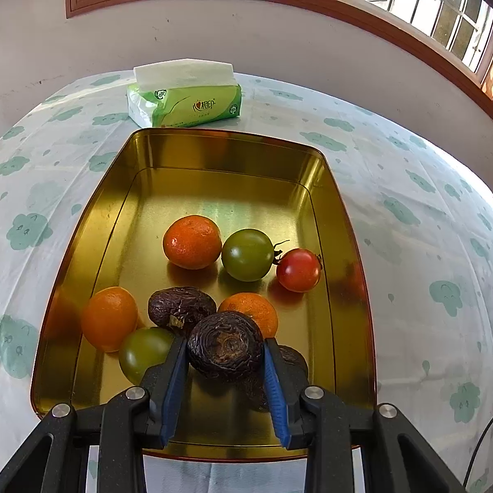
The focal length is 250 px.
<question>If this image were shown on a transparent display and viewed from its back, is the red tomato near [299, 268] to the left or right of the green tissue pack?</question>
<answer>Left</answer>
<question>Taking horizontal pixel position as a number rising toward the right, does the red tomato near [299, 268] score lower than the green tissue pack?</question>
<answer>No</answer>
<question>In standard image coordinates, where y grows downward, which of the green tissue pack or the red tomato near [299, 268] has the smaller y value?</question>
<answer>The green tissue pack</answer>
